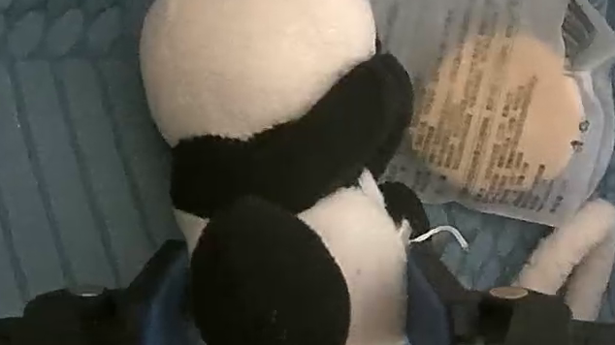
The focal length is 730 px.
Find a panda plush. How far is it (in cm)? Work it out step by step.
Position in the image: (280, 108)
Endpoints: (170, 192), (395, 149)
Size in pixels = sqrt((395 - 170)^2 + (192 - 149)^2) = 229 px
Real size: about 4.9 cm
Distance from the camera = focal length * real size / size in pixels = 730 * 4.9 / 229 = 15.6 cm
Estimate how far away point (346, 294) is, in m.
0.12
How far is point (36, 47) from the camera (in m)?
0.17
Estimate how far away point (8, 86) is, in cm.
16.4
